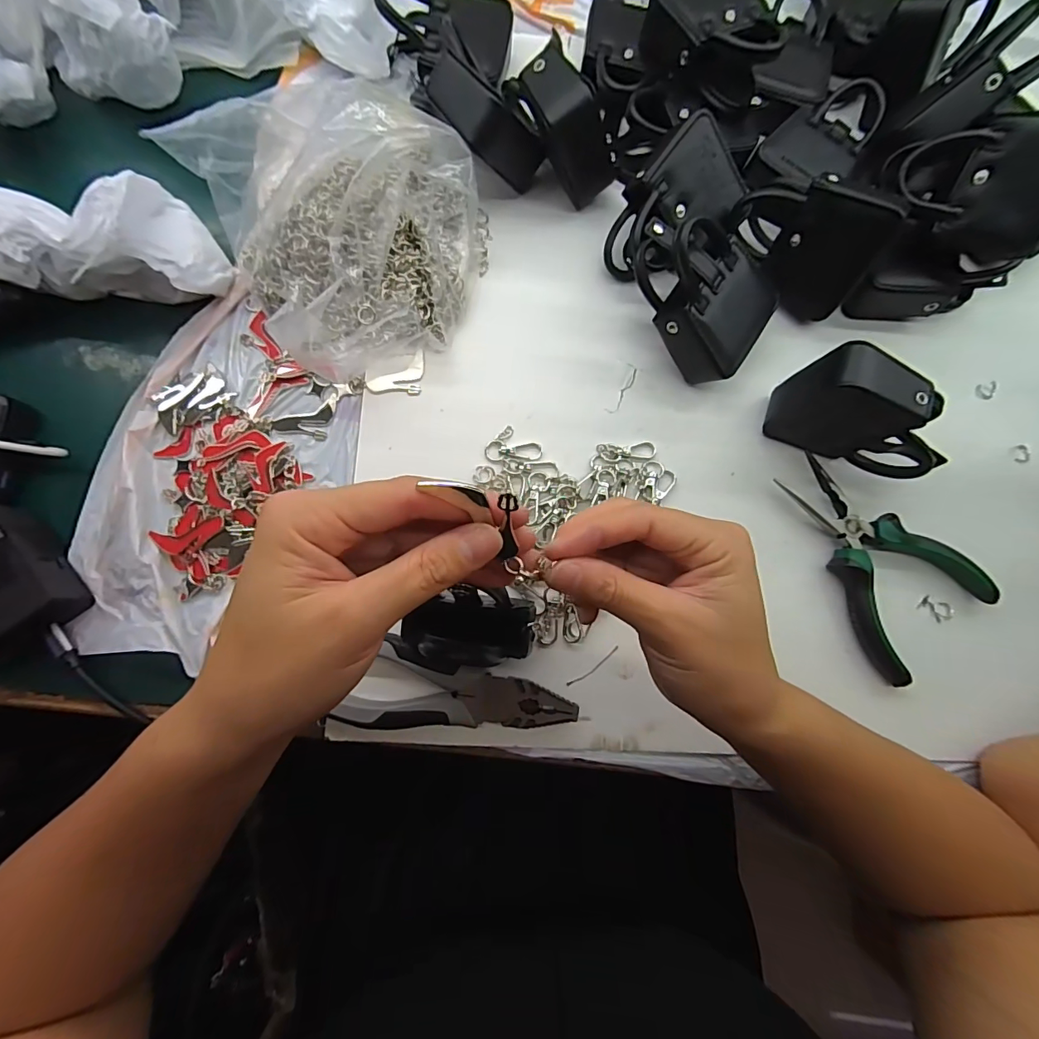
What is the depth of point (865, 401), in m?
0.283
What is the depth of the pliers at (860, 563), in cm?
31.9
